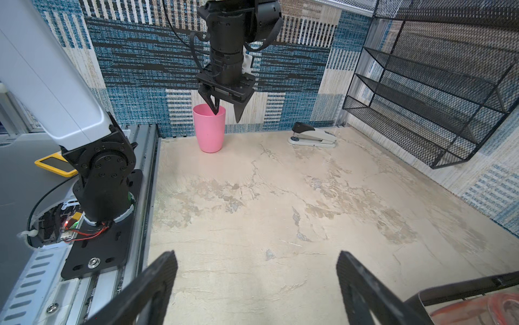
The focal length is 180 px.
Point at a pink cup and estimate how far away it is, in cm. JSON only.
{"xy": [209, 129], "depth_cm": 44.6}
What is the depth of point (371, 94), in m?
0.677
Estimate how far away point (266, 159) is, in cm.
49.8
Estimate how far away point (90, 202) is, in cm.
25.5
